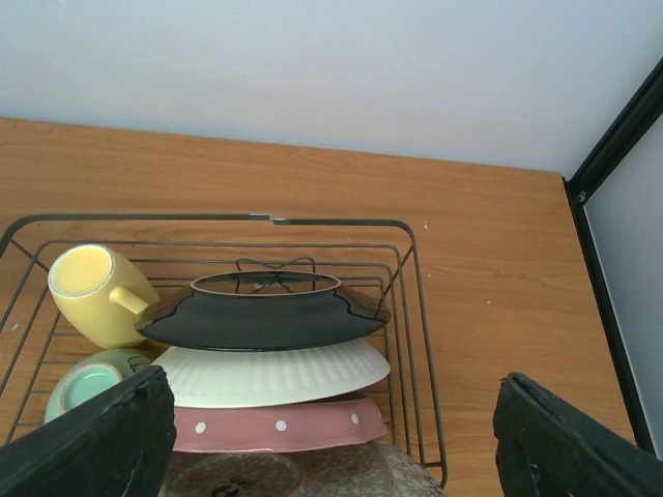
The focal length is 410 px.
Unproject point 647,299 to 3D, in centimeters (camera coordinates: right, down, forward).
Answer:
(38.1, 6.4, 48.1)

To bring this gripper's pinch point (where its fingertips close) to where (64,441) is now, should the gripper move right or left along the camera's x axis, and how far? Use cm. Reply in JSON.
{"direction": "left", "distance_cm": 4.1}

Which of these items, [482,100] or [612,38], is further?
[482,100]

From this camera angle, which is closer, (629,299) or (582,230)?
(629,299)

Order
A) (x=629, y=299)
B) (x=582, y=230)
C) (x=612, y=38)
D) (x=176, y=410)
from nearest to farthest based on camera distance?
(x=176, y=410)
(x=612, y=38)
(x=629, y=299)
(x=582, y=230)

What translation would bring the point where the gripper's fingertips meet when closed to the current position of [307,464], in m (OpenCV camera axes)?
(-0.017, 0.112, 0.172)

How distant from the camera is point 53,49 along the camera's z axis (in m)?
0.550

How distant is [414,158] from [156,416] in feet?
1.935

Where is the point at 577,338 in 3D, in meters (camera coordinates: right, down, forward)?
(0.286, 0.106, 0.465)

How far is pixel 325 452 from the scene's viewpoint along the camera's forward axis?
0.905 ft

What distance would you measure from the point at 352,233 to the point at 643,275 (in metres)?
0.363

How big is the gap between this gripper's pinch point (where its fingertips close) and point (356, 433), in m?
0.184

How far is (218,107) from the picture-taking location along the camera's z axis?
0.599m

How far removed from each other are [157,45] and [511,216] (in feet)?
1.742

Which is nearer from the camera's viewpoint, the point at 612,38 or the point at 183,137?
the point at 612,38

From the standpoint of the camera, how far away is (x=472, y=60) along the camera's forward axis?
49.8 cm

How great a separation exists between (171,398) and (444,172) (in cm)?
57.7

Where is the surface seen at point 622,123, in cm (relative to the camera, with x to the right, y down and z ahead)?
(38.4, -16.2, 52.9)

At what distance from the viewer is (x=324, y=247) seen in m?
0.528

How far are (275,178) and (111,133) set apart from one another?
28.4 centimetres

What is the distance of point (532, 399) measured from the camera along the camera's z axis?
78mm

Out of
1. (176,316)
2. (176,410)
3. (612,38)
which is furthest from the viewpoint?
(612,38)

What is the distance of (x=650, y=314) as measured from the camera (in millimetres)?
475

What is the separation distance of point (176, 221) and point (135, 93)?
21.6cm

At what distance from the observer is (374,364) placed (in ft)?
0.984

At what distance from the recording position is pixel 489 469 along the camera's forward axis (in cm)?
38.8

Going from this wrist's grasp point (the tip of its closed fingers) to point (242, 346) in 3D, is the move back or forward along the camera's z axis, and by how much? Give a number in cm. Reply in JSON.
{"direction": "forward", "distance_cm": 16.7}
